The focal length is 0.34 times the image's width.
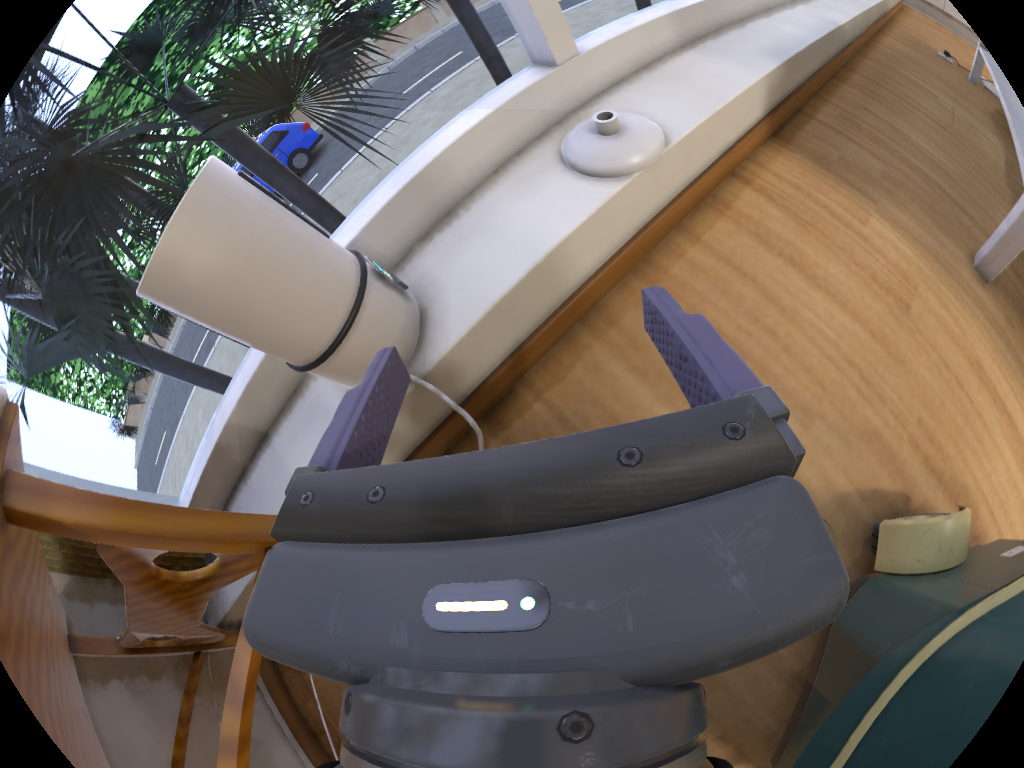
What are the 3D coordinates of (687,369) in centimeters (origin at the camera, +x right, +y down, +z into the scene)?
(5.5, -0.5, 10.0)

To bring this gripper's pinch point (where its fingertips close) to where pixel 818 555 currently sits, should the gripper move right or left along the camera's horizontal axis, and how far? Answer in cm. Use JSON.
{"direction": "right", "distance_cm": 4.1}

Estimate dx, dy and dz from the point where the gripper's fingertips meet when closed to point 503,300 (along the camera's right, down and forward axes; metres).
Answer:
(-0.012, -0.071, 0.231)

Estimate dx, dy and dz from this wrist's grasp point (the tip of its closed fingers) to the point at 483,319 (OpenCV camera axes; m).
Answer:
(-0.034, -0.050, 0.234)

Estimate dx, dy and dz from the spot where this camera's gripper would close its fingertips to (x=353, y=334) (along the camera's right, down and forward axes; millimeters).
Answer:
(-159, -28, 169)

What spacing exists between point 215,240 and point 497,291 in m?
0.286

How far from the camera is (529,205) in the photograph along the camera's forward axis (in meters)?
0.400

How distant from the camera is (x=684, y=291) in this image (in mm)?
442

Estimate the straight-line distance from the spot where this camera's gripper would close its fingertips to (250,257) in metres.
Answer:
0.228

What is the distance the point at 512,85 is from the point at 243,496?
0.832 m

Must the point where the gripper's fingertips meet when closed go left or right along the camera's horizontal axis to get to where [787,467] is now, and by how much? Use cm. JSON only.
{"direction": "right", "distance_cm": 4.5}

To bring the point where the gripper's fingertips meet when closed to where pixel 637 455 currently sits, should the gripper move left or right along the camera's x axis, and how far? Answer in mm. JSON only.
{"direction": "right", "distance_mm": 19}

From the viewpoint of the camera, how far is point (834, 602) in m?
0.026

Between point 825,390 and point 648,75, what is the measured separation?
1.846ft

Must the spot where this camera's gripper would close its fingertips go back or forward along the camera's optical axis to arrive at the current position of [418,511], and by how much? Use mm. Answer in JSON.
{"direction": "back", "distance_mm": 91}

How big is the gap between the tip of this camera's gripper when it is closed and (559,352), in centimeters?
35.1

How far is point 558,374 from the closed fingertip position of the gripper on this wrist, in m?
0.341

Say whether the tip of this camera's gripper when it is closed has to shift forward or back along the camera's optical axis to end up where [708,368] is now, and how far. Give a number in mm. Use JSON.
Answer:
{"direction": "back", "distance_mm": 63}

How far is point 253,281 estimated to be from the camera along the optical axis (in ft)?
0.716

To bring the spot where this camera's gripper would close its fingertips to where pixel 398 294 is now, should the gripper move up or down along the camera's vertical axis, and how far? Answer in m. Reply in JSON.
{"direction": "up", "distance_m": 0.081}
